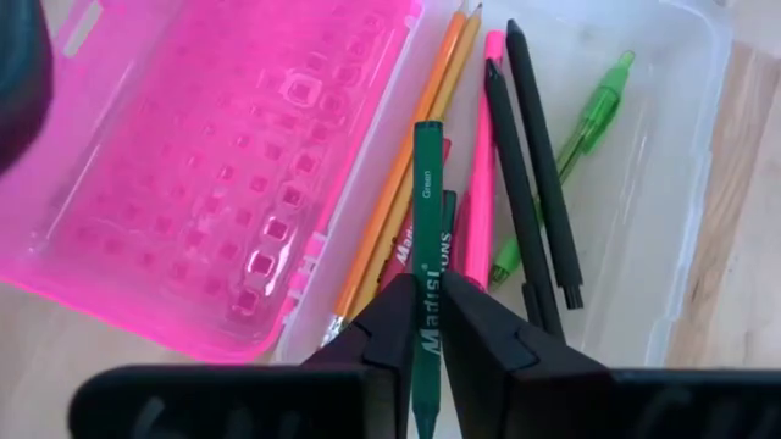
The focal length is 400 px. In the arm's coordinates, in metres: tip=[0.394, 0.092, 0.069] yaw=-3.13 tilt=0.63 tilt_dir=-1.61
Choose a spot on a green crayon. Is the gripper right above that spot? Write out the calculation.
Green crayon: pixel (428, 233)
Where the gripper would land: (411, 310)
Error right in the image ≈ -0.001 m
Error up in the image ≈ 0.013 m
Image right, in the arm's axes = (cos(yaw), sin(yaw)) = (cos(-3.13), sin(-3.13)) = (-1.000, -0.012)
Image up, in the arm's axes = (-sin(yaw), cos(yaw)) = (0.012, -1.000)
Move = error right · image right + error up · image up = -0.001 · (-1.000, -0.012) + 0.013 · (0.012, -1.000) = (0.001, -0.013) m
Goal = tip + move = (0.394, 0.092) + (0.001, -0.013) = (0.395, 0.079) m
Distance to move = √(0.001² + (-0.013)²) = 0.013 m
Lined up (within 0.02 m)? 0.013 < 0.02, so yes
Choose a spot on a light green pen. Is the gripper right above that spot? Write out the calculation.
Light green pen: pixel (586, 127)
Where the gripper would land: (411, 310)
Error right in the image ≈ 0.084 m
Error up in the image ≈ 0.083 m
Image right, in the arm's axes = (cos(yaw), sin(yaw)) = (cos(-3.13), sin(-3.13)) = (-1.000, -0.012)
Image up, in the arm's axes = (-sin(yaw), cos(yaw)) = (0.012, -1.000)
Move = error right · image right + error up · image up = 0.084 · (-1.000, -0.012) + 0.083 · (0.012, -1.000) = (-0.083, -0.084) m
Goal = tip + move = (0.394, 0.092) + (-0.083, -0.084) = (0.311, 0.008) m
Distance to move = √((-0.083)² + (-0.084)²) = 0.118 m
Lined up (within 0.02 m)? 0.118 ≥ 0.02, so no
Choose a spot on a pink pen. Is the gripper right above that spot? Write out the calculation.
Pink pen: pixel (481, 183)
Where the gripper would land: (411, 310)
Error right in the image ≈ 0.031 m
Error up in the image ≈ 0.054 m
Image right, in the arm's axes = (cos(yaw), sin(yaw)) = (cos(-3.13), sin(-3.13)) = (-1.000, -0.012)
Image up, in the arm's axes = (-sin(yaw), cos(yaw)) = (0.012, -1.000)
Move = error right · image right + error up · image up = 0.031 · (-1.000, -0.012) + 0.054 · (0.012, -1.000) = (-0.030, -0.054) m
Goal = tip + move = (0.394, 0.092) + (-0.030, -0.054) = (0.364, 0.038) m
Distance to move = √((-0.030)² + (-0.054)²) = 0.062 m
Lined up (within 0.02 m)? 0.062 ≥ 0.02, so no
